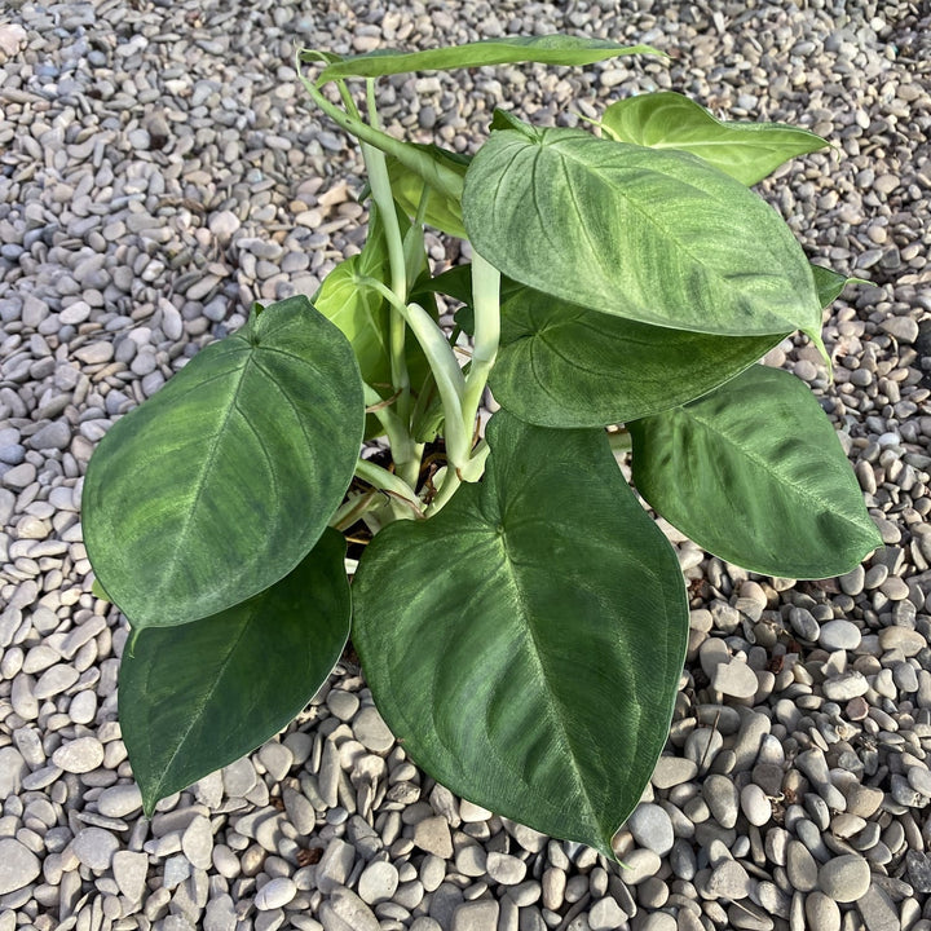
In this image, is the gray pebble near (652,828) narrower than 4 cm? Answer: yes
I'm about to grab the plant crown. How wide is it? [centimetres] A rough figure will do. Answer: ~38 cm
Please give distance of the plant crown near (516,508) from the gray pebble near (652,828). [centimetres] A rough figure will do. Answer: ~21 cm
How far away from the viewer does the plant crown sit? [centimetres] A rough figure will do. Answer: ~65 cm
